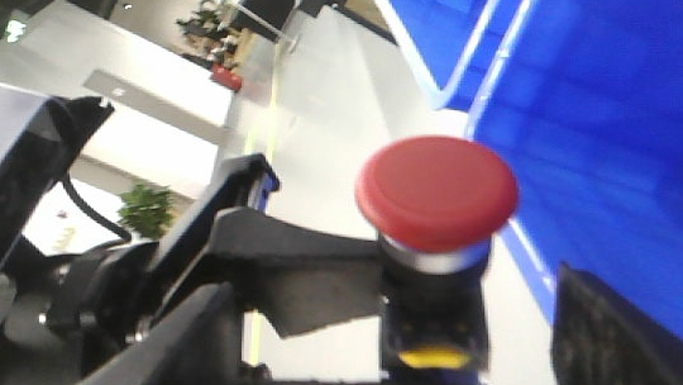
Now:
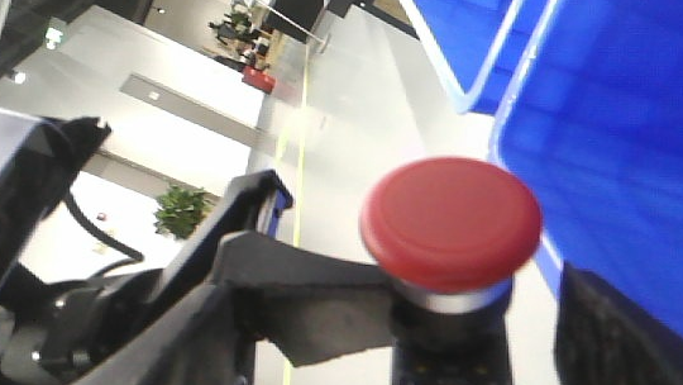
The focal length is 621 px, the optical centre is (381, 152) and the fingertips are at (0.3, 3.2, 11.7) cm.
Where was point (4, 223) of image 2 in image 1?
[15, 193]
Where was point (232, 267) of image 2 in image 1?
[227, 240]
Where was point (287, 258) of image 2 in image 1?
[279, 232]
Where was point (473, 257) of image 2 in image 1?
[458, 220]
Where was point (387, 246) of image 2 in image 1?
[381, 211]
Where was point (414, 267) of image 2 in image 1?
[405, 229]
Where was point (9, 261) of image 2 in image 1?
[17, 231]
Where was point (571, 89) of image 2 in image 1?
[541, 87]
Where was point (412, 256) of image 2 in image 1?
[404, 219]
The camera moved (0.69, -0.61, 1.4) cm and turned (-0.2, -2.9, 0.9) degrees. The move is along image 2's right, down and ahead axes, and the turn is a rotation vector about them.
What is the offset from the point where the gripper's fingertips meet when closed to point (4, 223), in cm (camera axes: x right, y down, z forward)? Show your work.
In image 1: (15, 193)
Lens distortion: small
Without the rotation = (15, 193) rotated by (0.2, 2.9, -0.9) degrees = (57, 195)
Disparity in x = 57 − 4 = 53 px
Pixels from centre = 57 − 381 = -324 px
Depth = (focal length × move right − pixels from centre × move ahead) ÷ disparity = (621 × 0.69 − (-324) × 1.4) ÷ 53 = (428.49 − (-453.6)) ÷ 53 = 882.09 ÷ 53 = 16.6 cm
Right of the camera = (x − centre x) × depth ÷ focal length = (4 − 381) × 16.6 ÷ 621 = -10.1 cm
Down from the camera = (y − centre y) × depth ÷ focal length = (223 − 152) × 16.6 ÷ 621 = 1.9 cm
Offset = (right, down, depth) − fingertips = (-10.1, 1.9, 16.6) − (0.3, 3.2, 11.7) = (-10.4, -1.3, 4.9) cm
Between the fingers? no
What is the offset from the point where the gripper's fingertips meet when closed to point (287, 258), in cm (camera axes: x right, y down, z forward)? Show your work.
In image 1: (279, 232)
Lens distortion: small
Without the rotation = (279, 232) rotated by (0.2, 2.9, -0.9) degrees = (312, 231)
Disparity in y = 231 − 258 = -27 px
Pixels from centre = 231 − 152 = 79 px
Depth = (focal length × move down − pixels from centre × move ahead) ÷ disparity = (621 × (-0.61) − 79 × 1.4) ÷ (-27) = (-378.81 − 110.6) ÷ (-27) = -489.41 ÷ (-27) = 18.1 cm
Right of the camera = (x − centre x) × depth ÷ focal length = (287 − 381) × 18.1 ÷ 621 = -2.7 cm
Down from the camera = (y − centre y) × depth ÷ focal length = (258 − 152) × 18.1 ÷ 621 = 3.1 cm
Offset = (right, down, depth) − fingertips = (-2.7, 3.1, 18.1) − (0.3, 3.2, 11.7) = (-3.0, -0.1, 6.4) cm
Between the fingers? no
